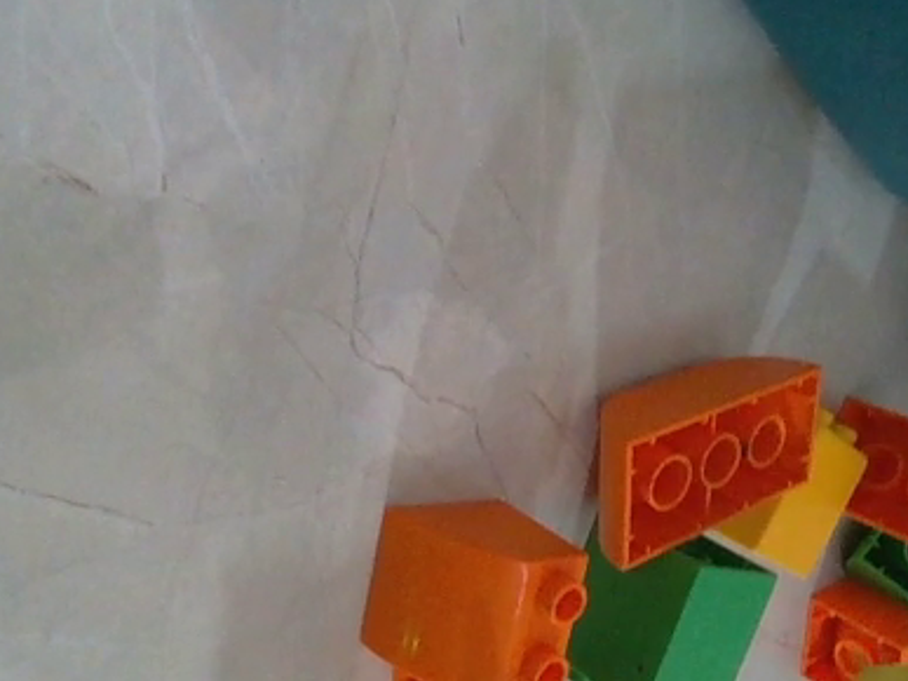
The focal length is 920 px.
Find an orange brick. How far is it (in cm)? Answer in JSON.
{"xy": [475, 602], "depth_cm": 18.0}
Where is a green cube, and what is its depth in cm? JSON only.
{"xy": [662, 635], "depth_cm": 20.5}
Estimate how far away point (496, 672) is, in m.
0.181
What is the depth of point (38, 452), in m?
0.150
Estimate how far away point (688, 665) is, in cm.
20.9
